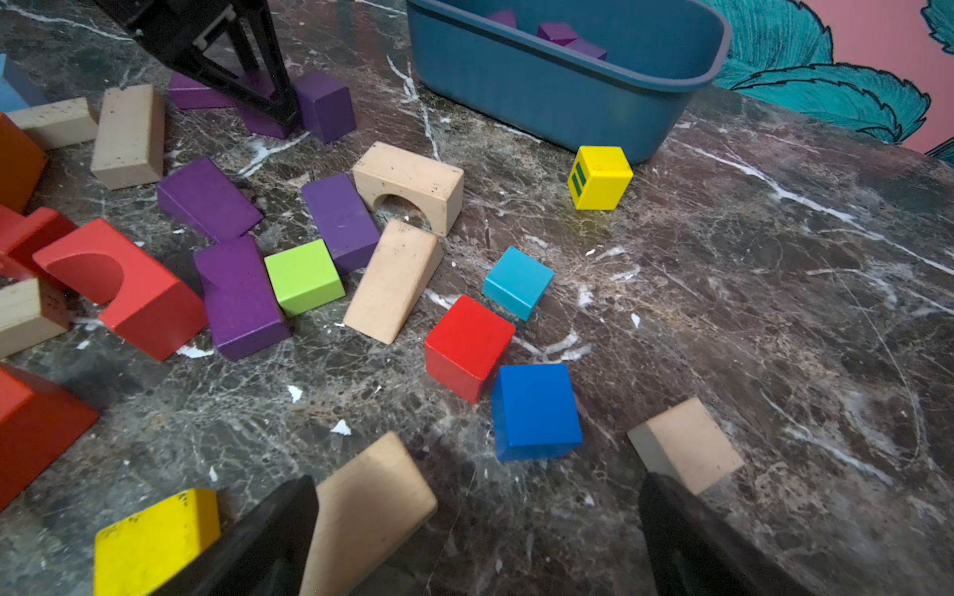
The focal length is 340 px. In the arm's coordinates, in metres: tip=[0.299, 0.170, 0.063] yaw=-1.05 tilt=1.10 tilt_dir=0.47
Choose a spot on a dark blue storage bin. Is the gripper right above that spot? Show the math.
Dark blue storage bin: at (578, 100)
Going straight down, the gripper lands at: (462, 518)
Offset right in the image ≈ 0.068 m
Offset up in the image ≈ 0.226 m
Image right, in the arm's axes = (cos(yaw), sin(yaw)) = (cos(-1.05), sin(-1.05)) = (0.498, -0.867)
Image up, in the arm's axes = (-sin(yaw), cos(yaw)) = (0.867, 0.498)
Move = offset right × image right + offset up × image up = 0.068 × (0.498, -0.867) + 0.226 × (0.867, 0.498) = (0.230, 0.054) m
Target = tip + move = (0.299, 0.170) + (0.230, 0.054) = (0.529, 0.224) m
Length of the move = √(0.230² + 0.054²) = 0.236 m
Lined up (within 0.02 m)? 0.236 ≥ 0.02, so no
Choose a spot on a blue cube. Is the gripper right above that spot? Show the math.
Blue cube: at (538, 431)
Going straight down, the gripper lands at: (462, 518)
Offset right in the image ≈ 0.026 m
Offset up in the image ≈ 0.025 m
Image right, in the arm's axes = (cos(yaw), sin(yaw)) = (cos(-1.05), sin(-1.05)) = (0.498, -0.867)
Image up, in the arm's axes = (-sin(yaw), cos(yaw)) = (0.867, 0.498)
Move = offset right × image right + offset up × image up = 0.026 × (0.498, -0.867) + 0.025 × (0.867, 0.498) = (0.035, -0.010) m
Target = tip + move = (0.299, 0.170) + (0.035, -0.010) = (0.334, 0.160) m
Length of the move = √(0.035² + (-0.010)²) = 0.036 m
Lined up (within 0.02 m)? 0.036 ≥ 0.02, so no
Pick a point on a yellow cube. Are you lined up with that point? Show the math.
Yellow cube: at (154, 543)
Going straight down, the gripper lands at: (462, 518)
Offset right in the image ≈ -0.104 m
Offset up in the image ≈ -0.010 m
Image right, in the arm's axes = (cos(yaw), sin(yaw)) = (cos(-1.05), sin(-1.05)) = (0.498, -0.867)
Image up, in the arm's axes = (-sin(yaw), cos(yaw)) = (0.867, 0.498)
Move = offset right × image right + offset up × image up = -0.104 × (0.498, -0.867) + (-0.010) × (0.867, 0.498) = (-0.060, 0.085) m
Target = tip + move = (0.299, 0.170) + (-0.060, 0.085) = (0.239, 0.255) m
Length of the move = √((-0.060)² + 0.085²) = 0.104 m
Lined up (within 0.02 m)? 0.104 ≥ 0.02, so no
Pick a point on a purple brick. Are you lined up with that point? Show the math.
Purple brick: at (197, 195)
Going straight down, the gripper lands at: (462, 518)
Offset right in the image ≈ -0.155 m
Offset up in the image ≈ 0.140 m
Image right, in the arm's axes = (cos(yaw), sin(yaw)) = (cos(-1.05), sin(-1.05)) = (0.498, -0.867)
Image up, in the arm's axes = (-sin(yaw), cos(yaw)) = (0.867, 0.498)
Move = offset right × image right + offset up × image up = -0.155 × (0.498, -0.867) + 0.140 × (0.867, 0.498) = (0.044, 0.204) m
Target = tip + move = (0.299, 0.170) + (0.044, 0.204) = (0.343, 0.374) m
Length of the move = √(0.044² + 0.204²) = 0.209 m
Lined up (within 0.02 m)? 0.209 ≥ 0.02, so no
